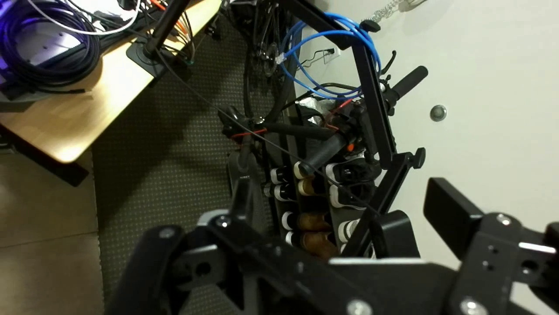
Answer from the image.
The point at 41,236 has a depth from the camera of 1.3 m.
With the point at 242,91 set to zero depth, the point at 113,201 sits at -0.5 m.
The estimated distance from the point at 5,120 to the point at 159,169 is 1.0 m.
